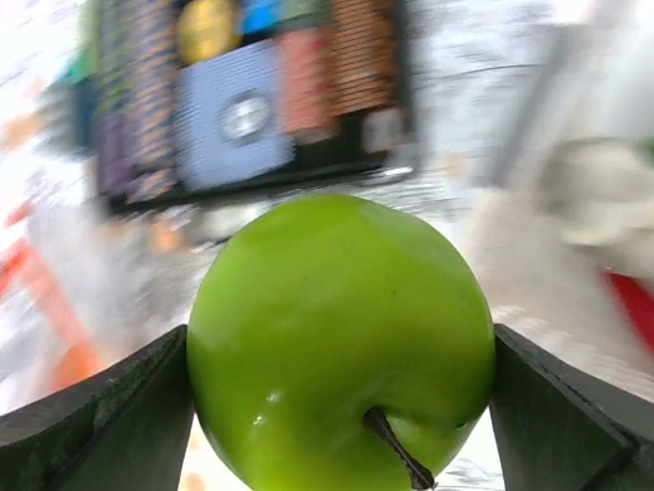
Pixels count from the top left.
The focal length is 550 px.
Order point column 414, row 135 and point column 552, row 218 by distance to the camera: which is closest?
Point column 552, row 218
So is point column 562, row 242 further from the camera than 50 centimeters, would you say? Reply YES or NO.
NO
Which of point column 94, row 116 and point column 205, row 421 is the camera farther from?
Point column 94, row 116
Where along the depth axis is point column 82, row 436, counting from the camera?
8.0 centimeters
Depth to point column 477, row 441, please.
33.7 centimeters
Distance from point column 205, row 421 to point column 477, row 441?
26.4 centimeters
